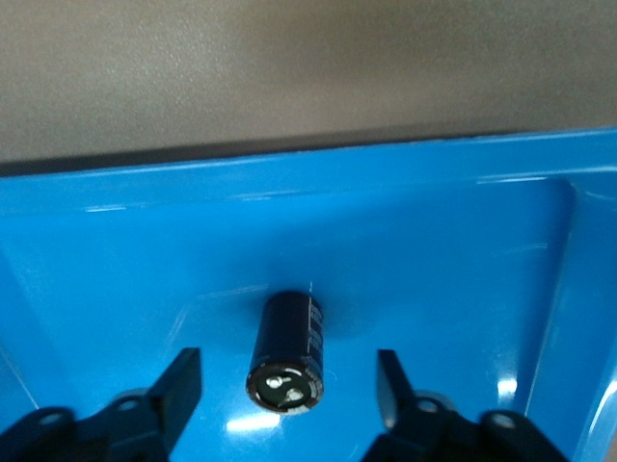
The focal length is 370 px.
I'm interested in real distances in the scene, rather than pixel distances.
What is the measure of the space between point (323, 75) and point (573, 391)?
184 mm

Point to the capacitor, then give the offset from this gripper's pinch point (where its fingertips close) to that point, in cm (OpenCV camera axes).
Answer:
[287,347], offset (0.1, -1.8, -1.9)

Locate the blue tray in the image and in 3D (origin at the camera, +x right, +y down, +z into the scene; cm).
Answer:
(386,221), at (3.2, -0.6, 16.1)

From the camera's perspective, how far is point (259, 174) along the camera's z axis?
121 mm

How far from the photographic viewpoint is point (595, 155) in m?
0.114

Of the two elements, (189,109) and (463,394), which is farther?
(463,394)

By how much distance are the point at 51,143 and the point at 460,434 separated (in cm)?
18.1

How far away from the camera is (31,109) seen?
0.145 metres

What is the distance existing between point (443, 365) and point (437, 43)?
15.4cm

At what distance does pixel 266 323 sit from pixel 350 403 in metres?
0.087

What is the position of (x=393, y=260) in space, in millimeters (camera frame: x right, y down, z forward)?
(37, 11, 169)

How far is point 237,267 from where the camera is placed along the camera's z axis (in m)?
0.173

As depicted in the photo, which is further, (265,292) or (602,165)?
(265,292)

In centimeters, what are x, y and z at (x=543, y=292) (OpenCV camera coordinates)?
(10.9, 2.7, 17.4)

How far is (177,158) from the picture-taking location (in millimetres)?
152

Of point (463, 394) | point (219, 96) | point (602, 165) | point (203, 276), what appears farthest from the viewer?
point (463, 394)

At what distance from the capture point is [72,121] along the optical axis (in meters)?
0.147

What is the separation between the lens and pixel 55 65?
0.138 meters

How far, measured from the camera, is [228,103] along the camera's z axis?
0.142 meters
